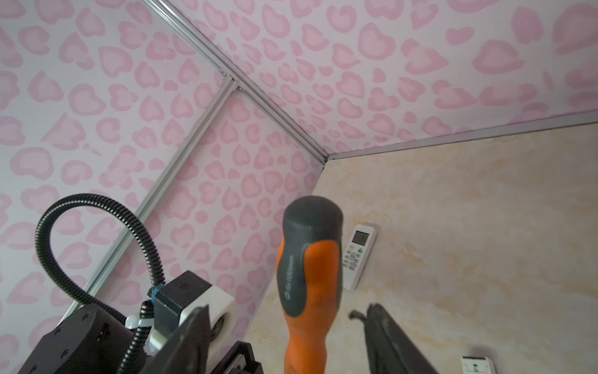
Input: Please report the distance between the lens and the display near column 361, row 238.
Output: ~56.6 centimeters
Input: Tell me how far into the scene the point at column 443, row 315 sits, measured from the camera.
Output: ~39.8 centimeters
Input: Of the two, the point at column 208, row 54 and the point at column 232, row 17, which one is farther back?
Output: the point at column 208, row 54
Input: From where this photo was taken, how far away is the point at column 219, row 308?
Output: ~16.2 centimeters
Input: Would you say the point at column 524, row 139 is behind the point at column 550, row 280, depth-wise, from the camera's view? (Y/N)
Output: Y
